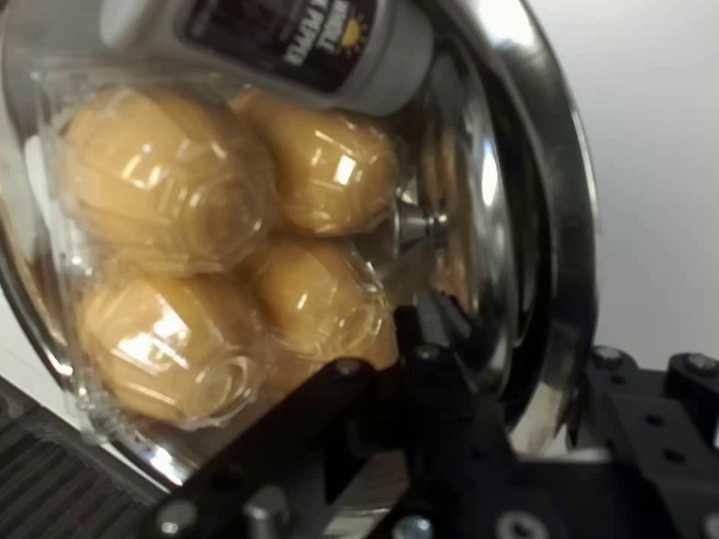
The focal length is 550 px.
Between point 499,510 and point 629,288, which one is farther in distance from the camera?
point 629,288

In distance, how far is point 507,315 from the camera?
128 millimetres

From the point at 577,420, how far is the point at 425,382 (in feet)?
0.11

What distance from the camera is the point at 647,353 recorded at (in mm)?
216

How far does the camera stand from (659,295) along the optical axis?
0.20 m

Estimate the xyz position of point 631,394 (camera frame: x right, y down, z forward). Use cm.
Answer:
(5.4, 2.5, 10.8)

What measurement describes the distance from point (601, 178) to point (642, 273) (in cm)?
4.0

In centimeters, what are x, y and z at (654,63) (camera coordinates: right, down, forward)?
(9.6, -6.7, 17.7)

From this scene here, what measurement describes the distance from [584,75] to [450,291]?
9.5 centimetres

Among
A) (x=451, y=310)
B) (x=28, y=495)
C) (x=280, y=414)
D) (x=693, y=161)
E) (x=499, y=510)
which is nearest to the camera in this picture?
(x=499, y=510)

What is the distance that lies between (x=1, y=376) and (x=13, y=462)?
2.34 inches

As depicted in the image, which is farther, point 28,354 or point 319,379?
point 28,354

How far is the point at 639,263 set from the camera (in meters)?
0.20

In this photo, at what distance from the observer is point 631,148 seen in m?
0.19

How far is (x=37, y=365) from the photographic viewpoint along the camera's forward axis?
340 mm

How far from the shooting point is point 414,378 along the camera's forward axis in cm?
11.6

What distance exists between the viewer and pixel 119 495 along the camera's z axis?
0.30 m
